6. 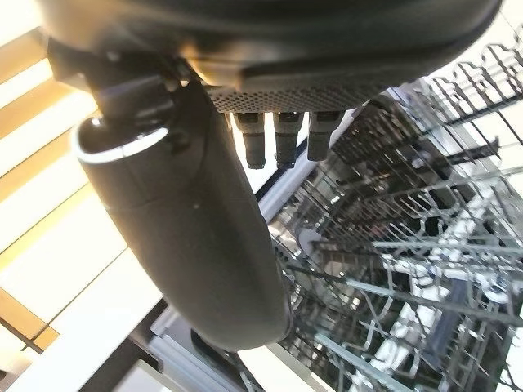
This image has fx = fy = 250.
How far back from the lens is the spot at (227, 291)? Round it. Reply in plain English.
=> It's roughly 7 cm from the lens.
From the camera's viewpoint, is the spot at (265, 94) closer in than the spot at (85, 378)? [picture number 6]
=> yep
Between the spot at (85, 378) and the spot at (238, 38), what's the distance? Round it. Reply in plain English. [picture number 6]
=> It's about 29 cm.
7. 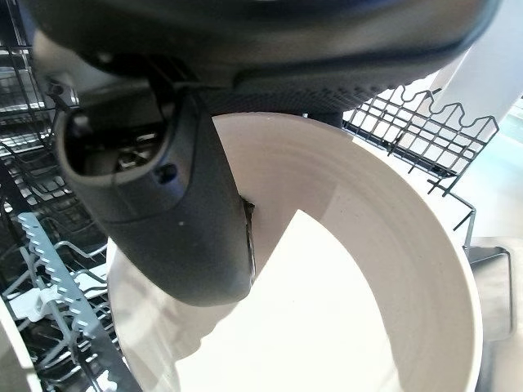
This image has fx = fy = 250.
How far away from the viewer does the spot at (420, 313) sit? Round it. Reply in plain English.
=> Its depth is about 10 cm.
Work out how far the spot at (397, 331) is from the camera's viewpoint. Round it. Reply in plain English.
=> It's about 11 cm away.
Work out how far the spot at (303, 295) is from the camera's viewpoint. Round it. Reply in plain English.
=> 12 cm or so.
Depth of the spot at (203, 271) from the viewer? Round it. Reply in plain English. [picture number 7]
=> It's about 7 cm away.
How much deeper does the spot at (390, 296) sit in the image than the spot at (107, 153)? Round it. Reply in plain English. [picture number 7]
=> 6 cm farther.
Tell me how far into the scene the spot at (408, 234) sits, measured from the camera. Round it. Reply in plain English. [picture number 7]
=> Roughly 10 cm from the viewpoint.
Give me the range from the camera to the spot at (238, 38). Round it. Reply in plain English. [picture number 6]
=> Depth: 4 cm.
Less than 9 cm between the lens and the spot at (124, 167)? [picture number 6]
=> yep
